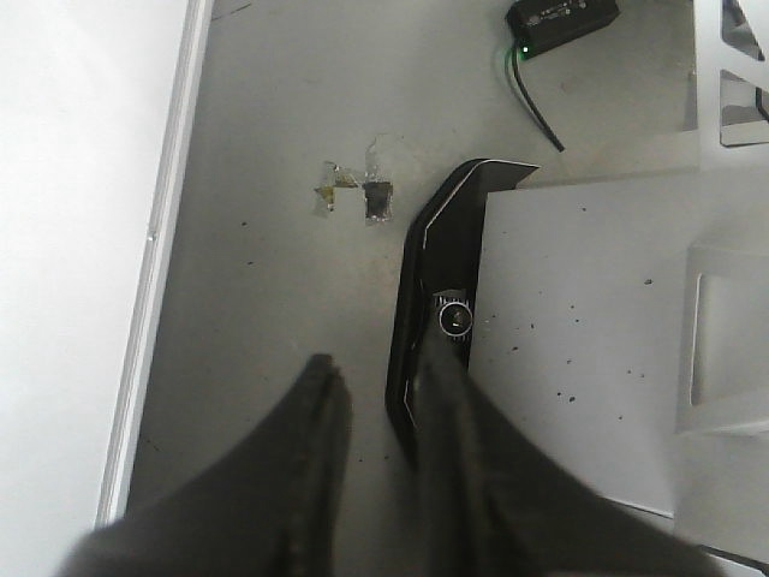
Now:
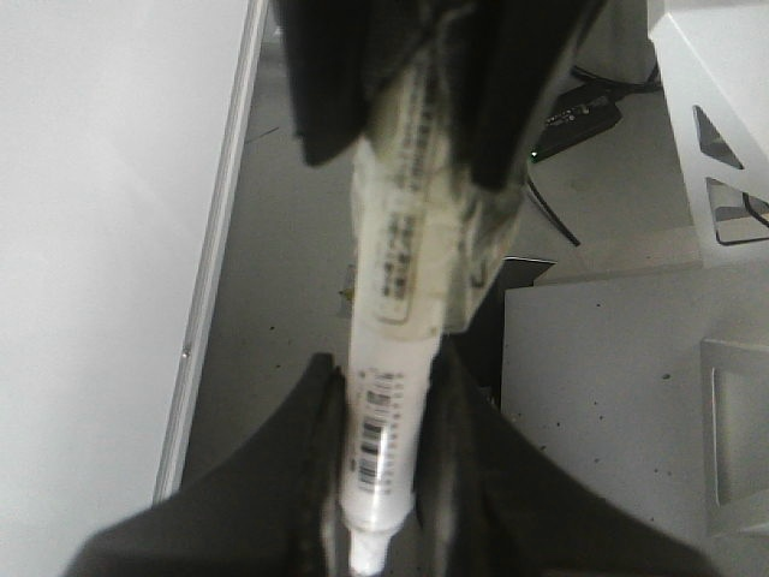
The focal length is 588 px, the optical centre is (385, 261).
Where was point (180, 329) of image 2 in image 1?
[145, 211]
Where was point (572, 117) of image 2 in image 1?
[568, 10]
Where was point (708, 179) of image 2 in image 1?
[722, 72]
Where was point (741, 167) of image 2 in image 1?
[762, 59]
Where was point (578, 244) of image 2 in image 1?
[562, 149]
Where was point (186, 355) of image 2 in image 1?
[152, 238]
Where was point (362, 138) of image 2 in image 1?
moved
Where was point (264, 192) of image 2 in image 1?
[235, 78]
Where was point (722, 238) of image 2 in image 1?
[725, 141]
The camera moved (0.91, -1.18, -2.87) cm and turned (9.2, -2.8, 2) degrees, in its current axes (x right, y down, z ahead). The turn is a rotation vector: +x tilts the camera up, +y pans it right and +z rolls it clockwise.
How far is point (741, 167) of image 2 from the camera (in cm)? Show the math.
Same point in image 1: (762, 59)
Lens distortion: small
Corrected for the turn = (762, 59) rotated by (-9.2, 2.8, -2) degrees = (781, 142)
Disparity in x = 781 - 741 = 40 px
Pixels from centre = 781 - 385 = 396 px
Depth = (focal length · move right - pixels from centre · move ahead) / disparity = (588 · 0.91 - 396 · (-2.87)) / 40 = (535.08 - (-1136.52)) / 40 = 1671.6 / 40 = 41.8 cm
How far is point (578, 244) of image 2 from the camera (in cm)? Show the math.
Same point in image 1: (562, 149)
Lens distortion: small
Corrected for the turn = (562, 149) rotated by (-9.2, 2.8, -2) degrees = (588, 237)
Disparity in x = 588 - 578 = 10 px
Pixels from centre = 588 - 385 = 203 px
Depth = (focal length · move right - pixels from centre · move ahead) / disparity = (588 · 0.91 - 203 · (-2.87)) / 10 = (535.08 - (-582.61)) / 10 = 1117.69 / 10 = 111.8 cm
